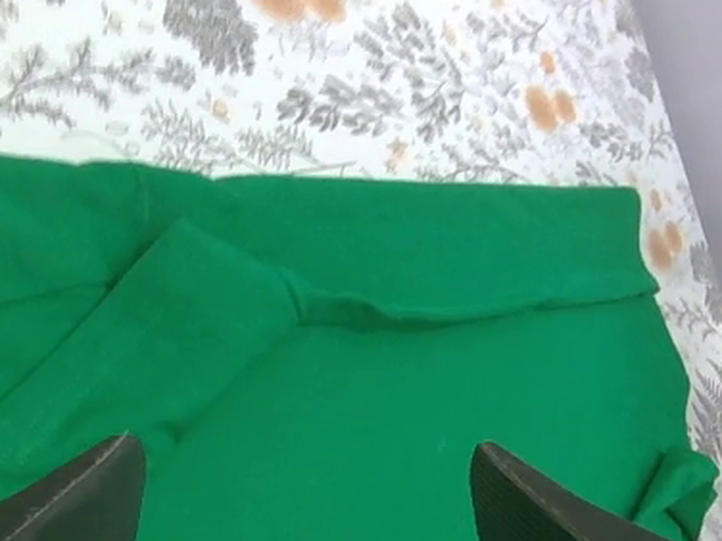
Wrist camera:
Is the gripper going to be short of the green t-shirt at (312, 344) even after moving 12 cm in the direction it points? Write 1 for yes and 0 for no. 1
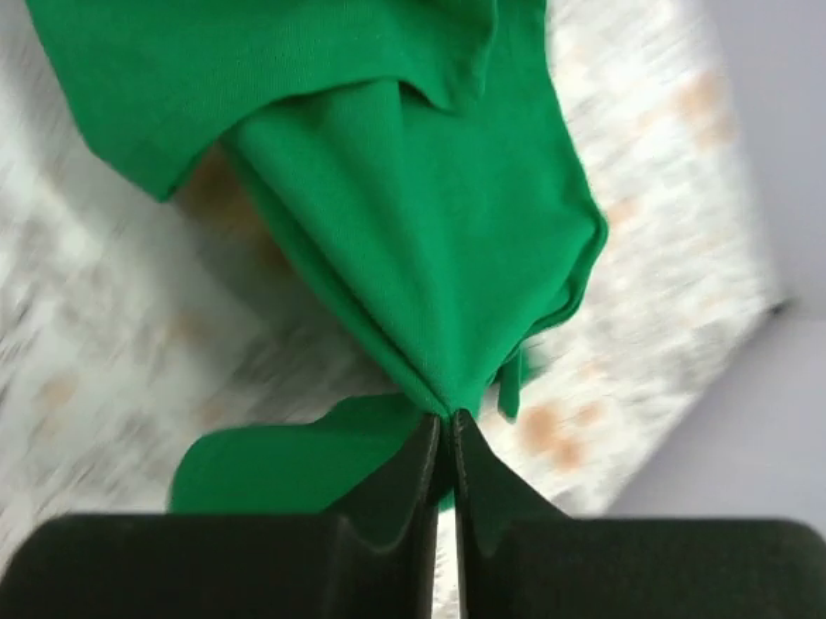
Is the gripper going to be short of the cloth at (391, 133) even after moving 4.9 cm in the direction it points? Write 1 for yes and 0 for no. 1
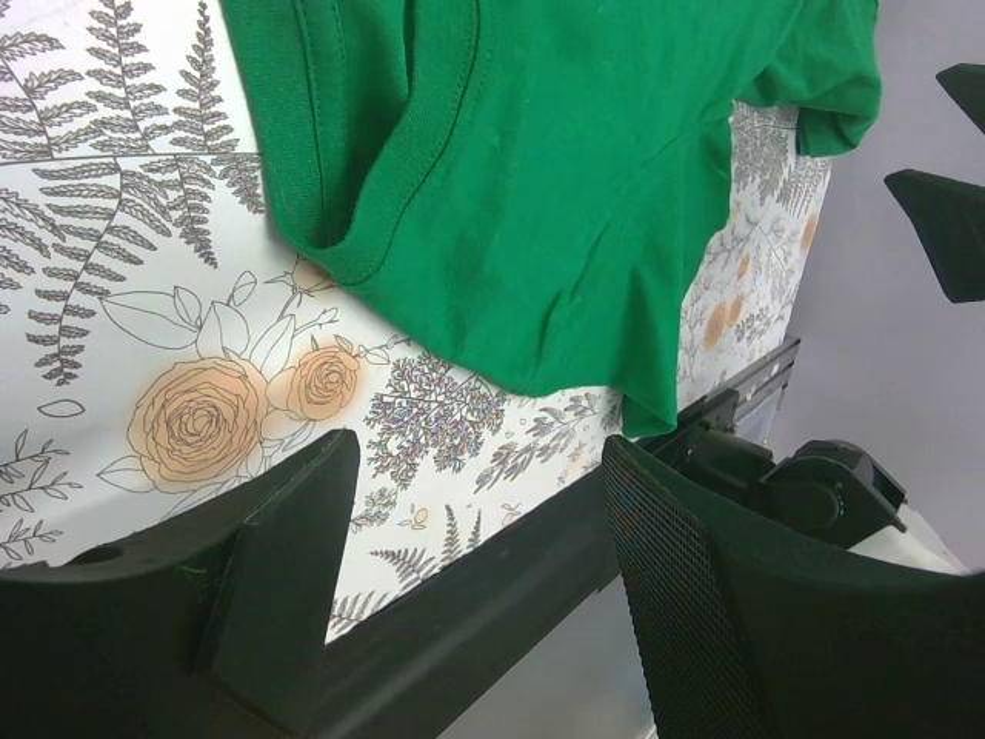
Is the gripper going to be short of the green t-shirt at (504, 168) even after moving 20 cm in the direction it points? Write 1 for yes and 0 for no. 0
